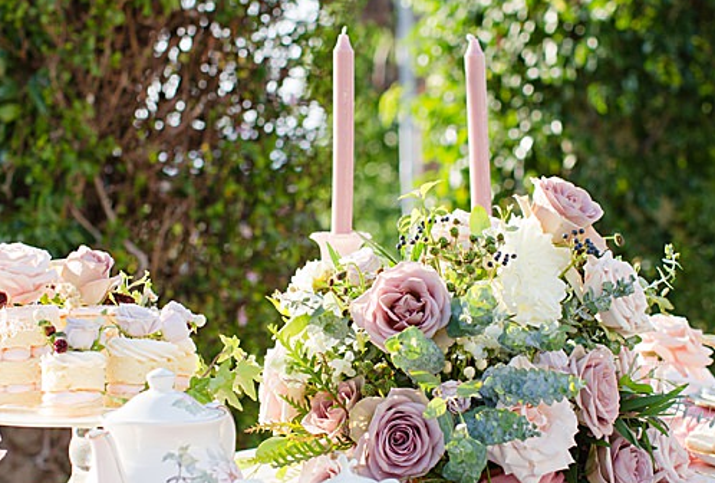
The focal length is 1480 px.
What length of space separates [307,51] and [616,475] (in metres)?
1.89

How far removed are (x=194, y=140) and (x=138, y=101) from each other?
6.2 inches

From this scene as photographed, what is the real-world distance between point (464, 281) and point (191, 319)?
300 mm

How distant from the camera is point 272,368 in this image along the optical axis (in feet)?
5.11

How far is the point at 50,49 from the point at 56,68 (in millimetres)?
41

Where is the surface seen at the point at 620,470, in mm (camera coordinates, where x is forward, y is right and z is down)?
(1603, 287, 249)

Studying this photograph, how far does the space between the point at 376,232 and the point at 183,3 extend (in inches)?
86.4

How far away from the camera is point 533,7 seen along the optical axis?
397cm

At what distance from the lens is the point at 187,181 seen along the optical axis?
10.2 feet

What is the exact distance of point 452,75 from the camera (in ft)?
13.2

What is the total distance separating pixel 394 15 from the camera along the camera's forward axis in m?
5.78

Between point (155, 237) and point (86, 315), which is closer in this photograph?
point (86, 315)

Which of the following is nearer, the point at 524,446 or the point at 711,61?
the point at 524,446

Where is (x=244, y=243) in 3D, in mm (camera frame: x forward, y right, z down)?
(3194, -242, 5)

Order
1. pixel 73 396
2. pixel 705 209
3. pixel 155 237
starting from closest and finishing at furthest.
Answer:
1. pixel 73 396
2. pixel 155 237
3. pixel 705 209

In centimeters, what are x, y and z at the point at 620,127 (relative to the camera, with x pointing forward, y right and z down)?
(393, 70, -30)

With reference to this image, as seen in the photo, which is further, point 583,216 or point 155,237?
point 155,237

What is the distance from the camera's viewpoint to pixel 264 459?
146cm

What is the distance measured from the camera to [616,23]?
3.88 m

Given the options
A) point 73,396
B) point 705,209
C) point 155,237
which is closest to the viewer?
point 73,396

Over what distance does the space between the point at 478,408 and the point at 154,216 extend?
1.76 metres

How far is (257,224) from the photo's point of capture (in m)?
3.19

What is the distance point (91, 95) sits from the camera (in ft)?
9.80
